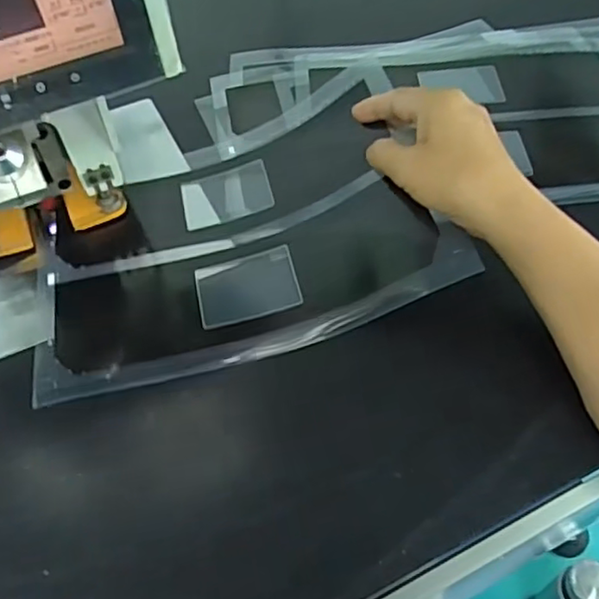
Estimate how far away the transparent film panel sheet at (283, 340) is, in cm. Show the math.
Edges: (32, 370), (472, 243)
Actual size ≈ 32.2 cm
Size in pixels = √((472 - 32)² + (370 - 243)²) = 458 px
Focal length ≈ 640 px
Distance from the camera = focal length × actual size / size in pixels = 640 × 32.2 / 458 = 45.0 cm
